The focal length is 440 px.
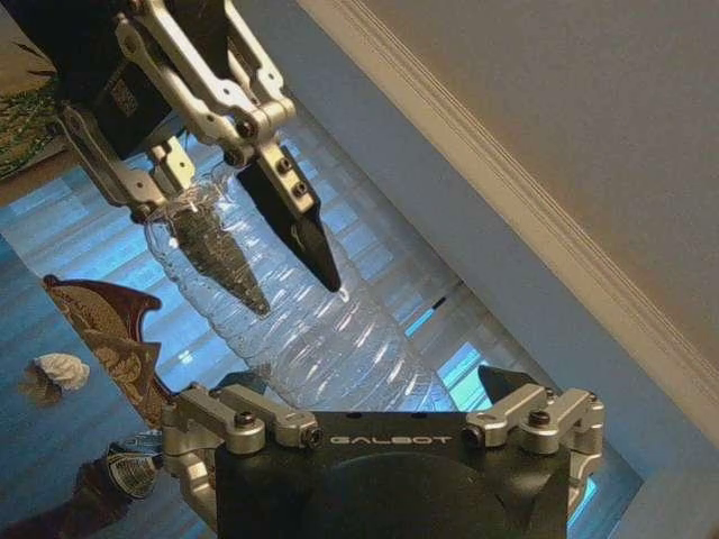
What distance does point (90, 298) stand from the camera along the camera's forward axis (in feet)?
5.629

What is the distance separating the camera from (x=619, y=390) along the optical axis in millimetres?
2100

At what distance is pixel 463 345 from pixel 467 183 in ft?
3.726

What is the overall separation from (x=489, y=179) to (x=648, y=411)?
1.316m

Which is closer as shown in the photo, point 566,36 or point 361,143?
point 566,36

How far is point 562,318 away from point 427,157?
1.015m

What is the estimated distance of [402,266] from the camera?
2801mm

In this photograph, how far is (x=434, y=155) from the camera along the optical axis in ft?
6.887

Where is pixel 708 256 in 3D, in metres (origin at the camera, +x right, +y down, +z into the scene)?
(1.318, -0.063, 1.621)

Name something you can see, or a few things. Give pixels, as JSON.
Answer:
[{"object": "bottle", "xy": [325, 348]}]

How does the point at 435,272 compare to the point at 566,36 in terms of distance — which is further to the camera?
the point at 435,272

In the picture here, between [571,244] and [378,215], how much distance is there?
48.79 inches

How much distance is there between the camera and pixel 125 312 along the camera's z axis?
176.4cm

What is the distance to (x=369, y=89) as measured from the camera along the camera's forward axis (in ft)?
7.099

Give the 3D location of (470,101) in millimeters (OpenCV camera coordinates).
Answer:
(539, -802, 2038)

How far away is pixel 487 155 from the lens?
2.068 meters

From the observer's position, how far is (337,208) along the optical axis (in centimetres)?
283.8

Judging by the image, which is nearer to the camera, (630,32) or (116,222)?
(630,32)
